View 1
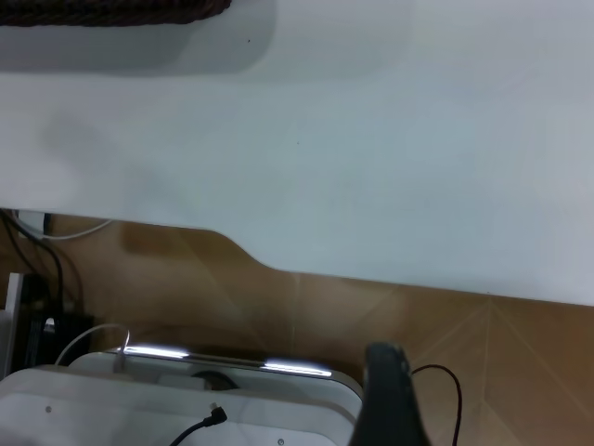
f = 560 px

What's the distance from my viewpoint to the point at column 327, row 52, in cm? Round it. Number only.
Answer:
42
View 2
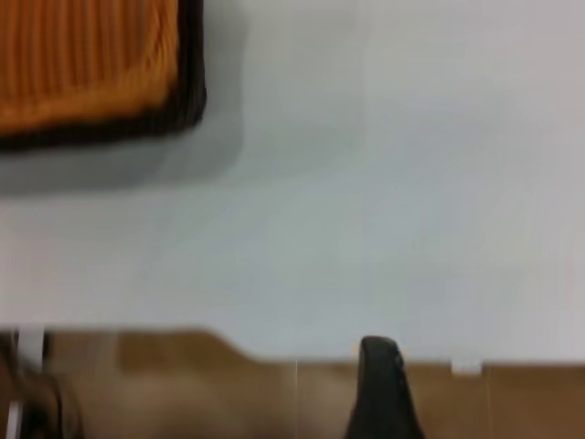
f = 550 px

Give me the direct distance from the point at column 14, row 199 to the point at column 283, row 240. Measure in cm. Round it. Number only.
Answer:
24
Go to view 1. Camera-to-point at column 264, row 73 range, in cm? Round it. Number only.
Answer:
43
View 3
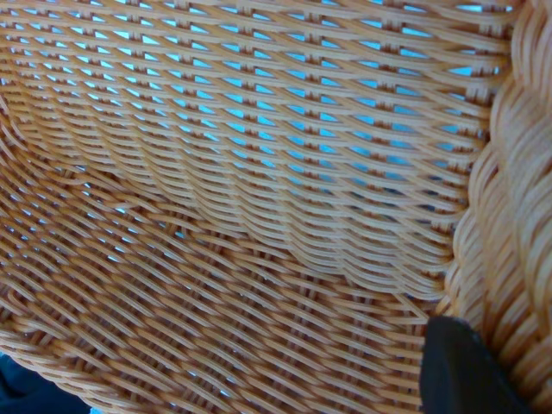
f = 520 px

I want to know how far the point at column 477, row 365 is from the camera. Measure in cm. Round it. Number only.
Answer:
10
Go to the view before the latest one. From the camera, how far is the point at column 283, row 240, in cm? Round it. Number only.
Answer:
45
